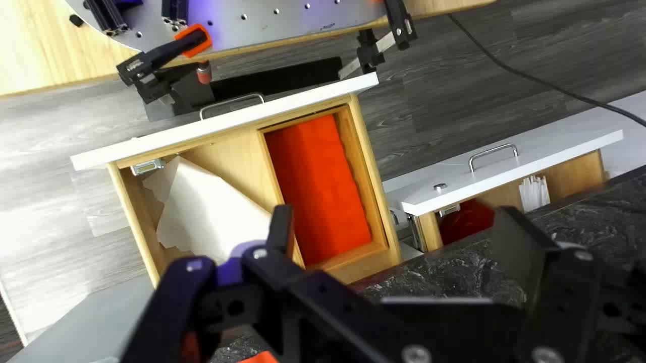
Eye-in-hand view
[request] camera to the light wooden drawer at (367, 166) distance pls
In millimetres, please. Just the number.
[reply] 619
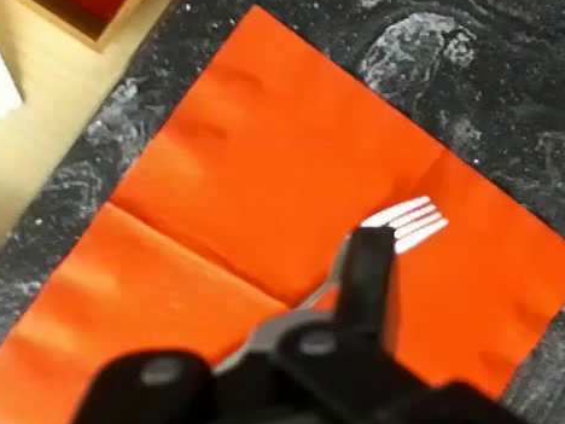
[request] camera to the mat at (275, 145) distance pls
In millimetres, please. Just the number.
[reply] 470
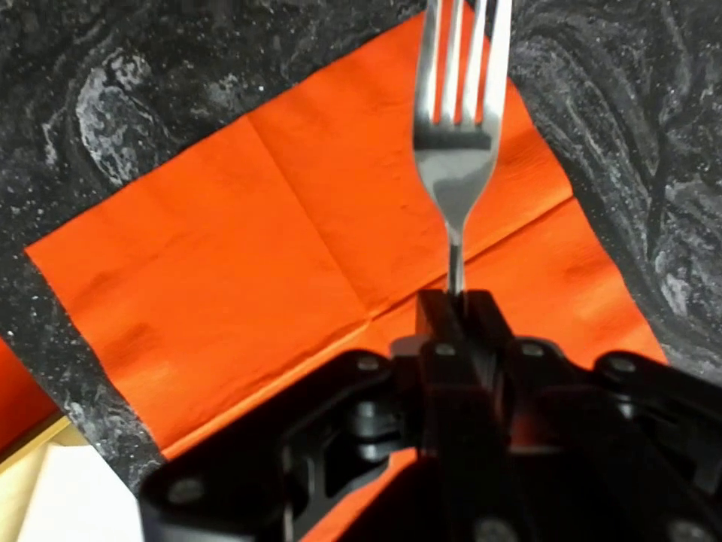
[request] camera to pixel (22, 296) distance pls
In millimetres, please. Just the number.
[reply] 273
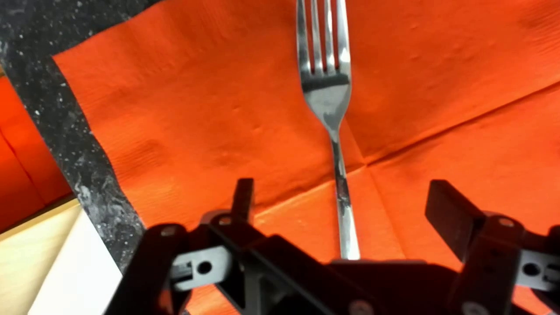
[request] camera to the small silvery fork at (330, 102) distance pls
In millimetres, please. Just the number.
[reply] 168
